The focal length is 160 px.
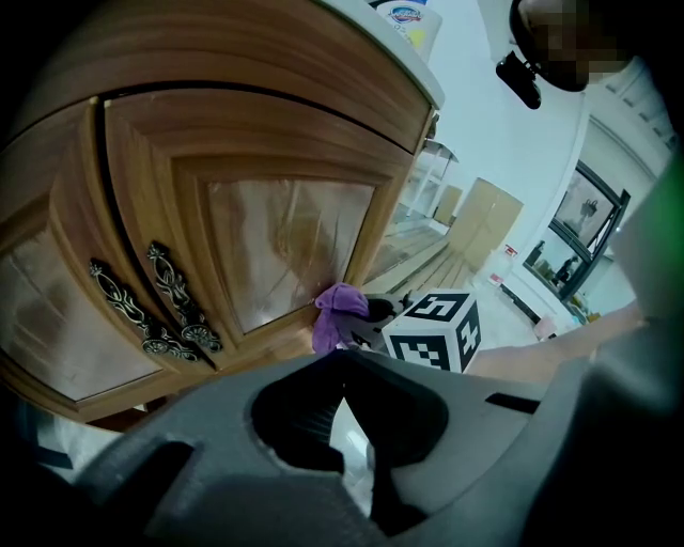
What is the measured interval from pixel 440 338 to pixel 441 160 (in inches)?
81.58

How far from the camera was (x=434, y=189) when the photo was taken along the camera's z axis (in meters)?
1.617

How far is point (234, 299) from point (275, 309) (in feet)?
0.204

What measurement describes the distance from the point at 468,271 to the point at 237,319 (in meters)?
1.999

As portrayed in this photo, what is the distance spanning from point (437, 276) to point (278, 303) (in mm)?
1248

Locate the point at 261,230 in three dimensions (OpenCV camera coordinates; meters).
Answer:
(-0.064, -0.033, 0.121)

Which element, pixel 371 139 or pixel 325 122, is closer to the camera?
pixel 325 122

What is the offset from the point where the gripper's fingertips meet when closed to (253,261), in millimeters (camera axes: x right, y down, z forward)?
(-85, -62, 24)

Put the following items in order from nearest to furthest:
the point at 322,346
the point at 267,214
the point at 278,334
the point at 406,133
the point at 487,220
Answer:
the point at 267,214, the point at 406,133, the point at 278,334, the point at 322,346, the point at 487,220

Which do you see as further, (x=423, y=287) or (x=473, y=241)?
(x=473, y=241)

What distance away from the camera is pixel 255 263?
0.136 meters

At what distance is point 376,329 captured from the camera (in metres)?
0.190

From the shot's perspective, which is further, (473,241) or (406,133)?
(473,241)

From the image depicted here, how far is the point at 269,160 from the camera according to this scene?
3.44 inches

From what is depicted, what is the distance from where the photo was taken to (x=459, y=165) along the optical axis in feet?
4.795

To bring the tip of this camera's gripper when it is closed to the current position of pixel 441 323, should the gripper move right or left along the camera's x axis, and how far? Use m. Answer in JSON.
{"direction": "right", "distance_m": 0.072}

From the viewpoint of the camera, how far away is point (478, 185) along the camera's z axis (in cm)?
140.1

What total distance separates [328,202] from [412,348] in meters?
0.157

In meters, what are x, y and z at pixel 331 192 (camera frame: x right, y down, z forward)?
(-0.008, -0.074, 0.145)

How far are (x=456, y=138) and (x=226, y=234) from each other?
8.266ft

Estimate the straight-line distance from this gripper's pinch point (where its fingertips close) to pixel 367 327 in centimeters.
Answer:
9.4

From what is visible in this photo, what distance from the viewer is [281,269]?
0.537 feet

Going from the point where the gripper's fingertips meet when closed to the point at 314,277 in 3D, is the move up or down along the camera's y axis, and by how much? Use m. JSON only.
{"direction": "up", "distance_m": 0.045}

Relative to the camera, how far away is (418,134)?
0.156 metres

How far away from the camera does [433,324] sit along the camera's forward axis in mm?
116

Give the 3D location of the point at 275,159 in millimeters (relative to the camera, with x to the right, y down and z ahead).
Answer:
(-42, -72, 89)

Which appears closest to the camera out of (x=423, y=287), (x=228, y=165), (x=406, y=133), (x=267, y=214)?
(x=228, y=165)
